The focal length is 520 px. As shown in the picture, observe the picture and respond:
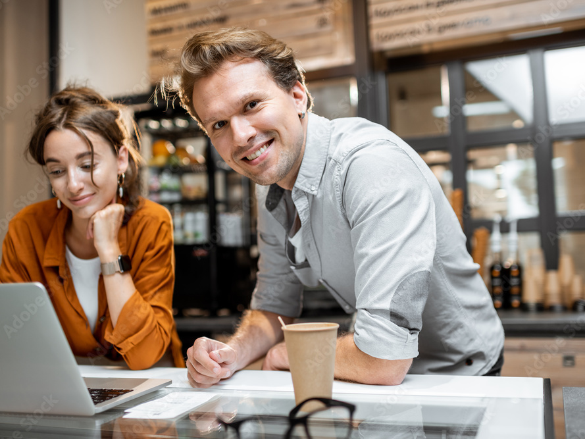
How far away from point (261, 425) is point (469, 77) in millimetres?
2605

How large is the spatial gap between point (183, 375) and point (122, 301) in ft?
0.92

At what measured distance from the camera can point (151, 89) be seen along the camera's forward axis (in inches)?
122

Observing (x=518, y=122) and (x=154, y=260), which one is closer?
(x=154, y=260)

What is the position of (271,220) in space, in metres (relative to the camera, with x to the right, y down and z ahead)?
(-0.06, 0.00, 1.36)

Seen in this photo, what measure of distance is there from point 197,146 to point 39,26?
46.8 inches

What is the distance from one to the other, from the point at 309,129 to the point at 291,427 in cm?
71

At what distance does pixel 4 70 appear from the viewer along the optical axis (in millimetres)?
2958

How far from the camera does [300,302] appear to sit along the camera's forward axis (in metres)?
1.44

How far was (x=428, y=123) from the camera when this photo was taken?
117 inches

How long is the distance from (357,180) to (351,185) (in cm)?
2

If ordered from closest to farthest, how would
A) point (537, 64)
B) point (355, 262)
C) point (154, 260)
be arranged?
point (355, 262)
point (154, 260)
point (537, 64)

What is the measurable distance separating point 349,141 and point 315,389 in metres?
0.57

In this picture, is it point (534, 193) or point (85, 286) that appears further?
point (534, 193)

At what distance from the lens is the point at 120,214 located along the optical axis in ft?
4.58

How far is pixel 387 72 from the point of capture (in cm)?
293

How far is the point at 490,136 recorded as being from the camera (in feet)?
8.96

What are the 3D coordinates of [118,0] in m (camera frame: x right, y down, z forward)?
(-1.07, -1.34, 3.19)

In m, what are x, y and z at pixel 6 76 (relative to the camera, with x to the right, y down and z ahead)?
(-1.62, -0.81, 2.96)

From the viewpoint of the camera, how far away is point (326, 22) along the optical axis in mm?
2787

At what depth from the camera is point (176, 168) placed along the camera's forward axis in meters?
2.96

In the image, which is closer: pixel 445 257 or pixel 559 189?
pixel 445 257

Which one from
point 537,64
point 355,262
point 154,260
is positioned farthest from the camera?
point 537,64
